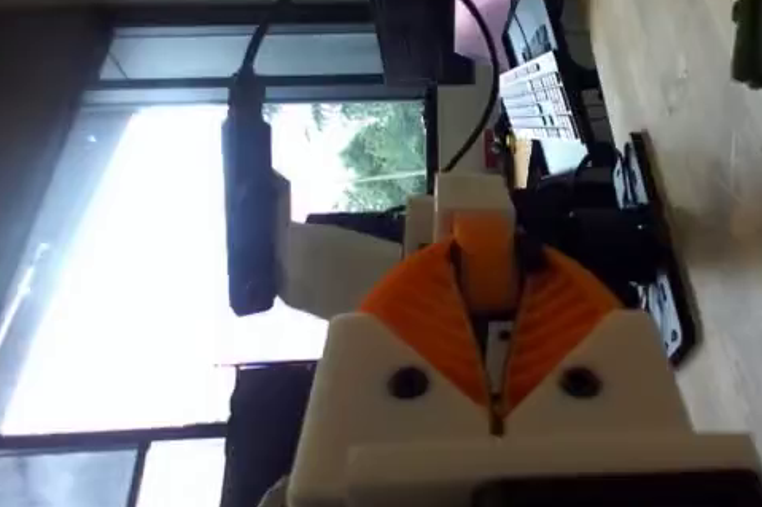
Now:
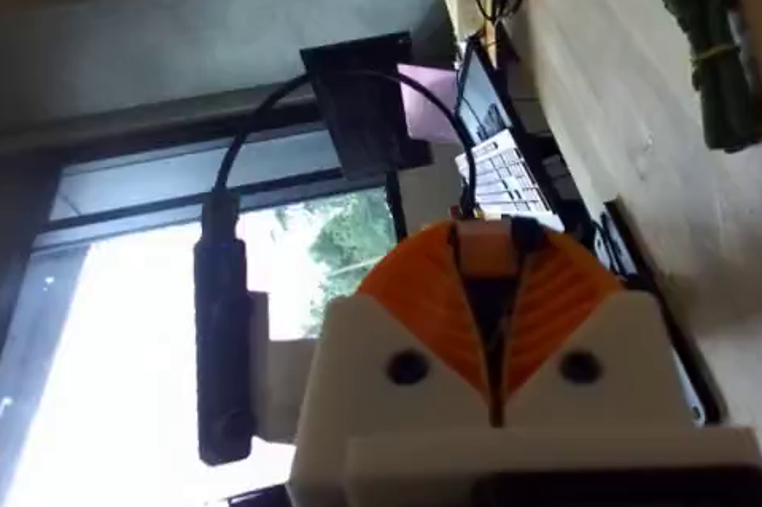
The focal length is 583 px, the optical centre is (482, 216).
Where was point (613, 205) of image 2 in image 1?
[638, 137]
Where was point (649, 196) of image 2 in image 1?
[673, 130]
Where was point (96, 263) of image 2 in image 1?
[138, 128]
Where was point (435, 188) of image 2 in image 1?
[470, 114]
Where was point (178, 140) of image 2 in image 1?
[228, 20]
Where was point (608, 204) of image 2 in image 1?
[634, 135]
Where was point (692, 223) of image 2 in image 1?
[708, 159]
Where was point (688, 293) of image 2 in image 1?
[690, 223]
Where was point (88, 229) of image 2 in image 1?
[133, 94]
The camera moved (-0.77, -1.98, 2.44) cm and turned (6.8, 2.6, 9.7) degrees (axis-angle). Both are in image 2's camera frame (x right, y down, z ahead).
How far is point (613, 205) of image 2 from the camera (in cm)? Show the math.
Same point in image 1: (638, 137)
Lens distortion: small
Without the rotation = (638, 137) rotated by (-6.8, -2.6, -9.7) degrees = (599, 184)
Parallax in y = 184 - 205 = -21 px
Pixels from centre = 184 - 216 = -32 px
Depth = (focal length · move down - pixels from centre · move ahead) / parallax = (583 · (-1.98) - (-32) · 2.44) / (-21) = (-1154.34 - (-78.08)) / (-21) = -1076.26 / (-21) = 51.3 cm
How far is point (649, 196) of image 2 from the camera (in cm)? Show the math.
Same point in image 1: (673, 130)
Lens distortion: small
Without the rotation = (673, 130) rotated by (-6.8, -2.6, -9.7) degrees = (631, 172)
Parallax in y = 172 - 196 = -24 px
Pixels from centre = 172 - 216 = -44 px
Depth = (focal length · move down - pixels from centre · move ahead) / parallax = (583 · (-1.98) - (-44) · 2.44) / (-24) = (-1154.34 - (-107.36)) / (-24) = -1046.98 / (-24) = 43.6 cm
